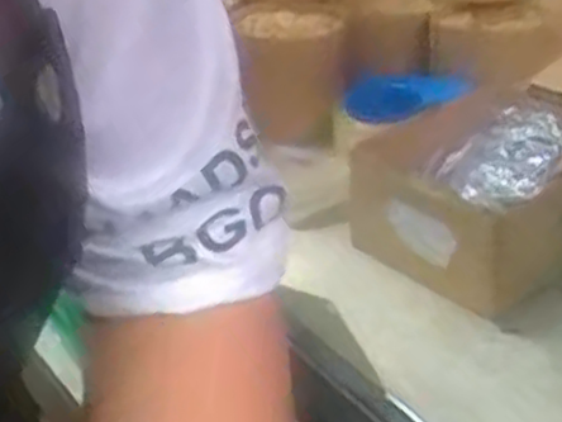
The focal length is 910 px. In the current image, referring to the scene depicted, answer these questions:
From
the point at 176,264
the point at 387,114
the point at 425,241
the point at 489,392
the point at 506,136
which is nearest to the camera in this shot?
the point at 176,264

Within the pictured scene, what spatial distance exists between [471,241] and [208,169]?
35.1cm

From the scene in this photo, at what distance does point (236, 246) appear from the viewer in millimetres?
341

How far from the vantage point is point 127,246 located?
1.073 feet

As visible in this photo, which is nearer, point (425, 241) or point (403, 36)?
point (425, 241)

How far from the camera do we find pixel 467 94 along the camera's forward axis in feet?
2.795

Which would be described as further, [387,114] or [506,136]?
[387,114]

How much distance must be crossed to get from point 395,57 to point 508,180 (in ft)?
1.033

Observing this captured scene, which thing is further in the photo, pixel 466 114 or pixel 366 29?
pixel 366 29

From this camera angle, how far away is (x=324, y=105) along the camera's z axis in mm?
882

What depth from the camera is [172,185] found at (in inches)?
12.49

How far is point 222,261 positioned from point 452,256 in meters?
0.357

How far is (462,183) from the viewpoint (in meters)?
0.695

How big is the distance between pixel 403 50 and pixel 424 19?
0.043m

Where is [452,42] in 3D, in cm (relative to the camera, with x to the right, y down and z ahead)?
(17.9, -17.6, 94.0)

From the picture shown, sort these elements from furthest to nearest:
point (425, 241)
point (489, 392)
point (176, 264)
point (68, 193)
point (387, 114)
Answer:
point (387, 114)
point (425, 241)
point (489, 392)
point (176, 264)
point (68, 193)

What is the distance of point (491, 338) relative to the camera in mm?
639

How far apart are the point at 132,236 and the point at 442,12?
2.351 ft

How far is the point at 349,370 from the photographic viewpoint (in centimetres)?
62.6

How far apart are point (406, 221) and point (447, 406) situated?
0.513 ft

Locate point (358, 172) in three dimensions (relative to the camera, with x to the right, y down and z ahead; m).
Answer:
(0.063, -0.031, 0.737)

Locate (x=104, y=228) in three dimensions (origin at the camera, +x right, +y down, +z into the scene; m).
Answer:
(-0.061, 0.006, 0.321)

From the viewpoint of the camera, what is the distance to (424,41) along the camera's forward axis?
961 mm
